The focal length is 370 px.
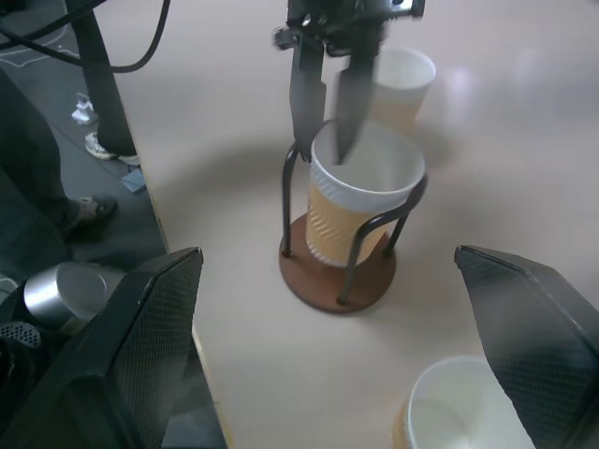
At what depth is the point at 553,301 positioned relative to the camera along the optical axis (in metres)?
0.067

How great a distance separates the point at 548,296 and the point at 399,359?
9.38 inches

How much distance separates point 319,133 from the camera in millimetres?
232

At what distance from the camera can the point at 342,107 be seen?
0.211 meters

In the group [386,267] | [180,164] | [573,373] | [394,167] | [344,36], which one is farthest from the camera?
[180,164]

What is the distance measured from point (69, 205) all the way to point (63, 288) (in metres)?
0.853

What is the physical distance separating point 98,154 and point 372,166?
4.693 ft

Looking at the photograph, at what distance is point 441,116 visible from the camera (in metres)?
0.440

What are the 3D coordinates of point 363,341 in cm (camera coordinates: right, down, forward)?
(5.5, 9.3, 29.3)

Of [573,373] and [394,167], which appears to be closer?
[573,373]

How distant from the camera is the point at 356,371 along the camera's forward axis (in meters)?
0.281

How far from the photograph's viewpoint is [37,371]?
0.350 m

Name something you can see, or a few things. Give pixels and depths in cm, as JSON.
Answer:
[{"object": "paper cup", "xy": [360, 201], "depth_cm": 21.9}]

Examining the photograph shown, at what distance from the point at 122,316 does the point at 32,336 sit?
397mm

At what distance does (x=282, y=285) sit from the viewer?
320mm

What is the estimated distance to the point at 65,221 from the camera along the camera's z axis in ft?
3.660

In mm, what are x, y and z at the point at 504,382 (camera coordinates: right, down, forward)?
(45, 34, 79)

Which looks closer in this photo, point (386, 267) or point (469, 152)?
point (386, 267)
